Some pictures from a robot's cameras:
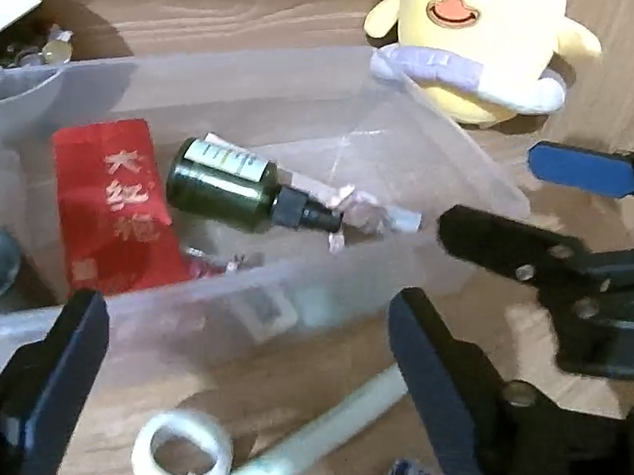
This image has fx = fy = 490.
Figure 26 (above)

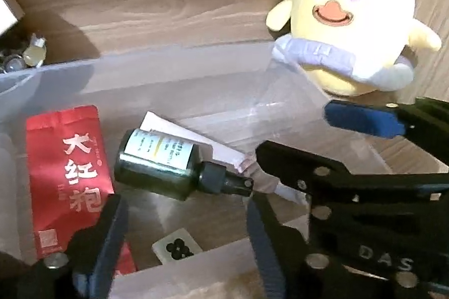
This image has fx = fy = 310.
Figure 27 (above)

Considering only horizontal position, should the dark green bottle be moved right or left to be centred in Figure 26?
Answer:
right
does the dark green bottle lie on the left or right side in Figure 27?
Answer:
left
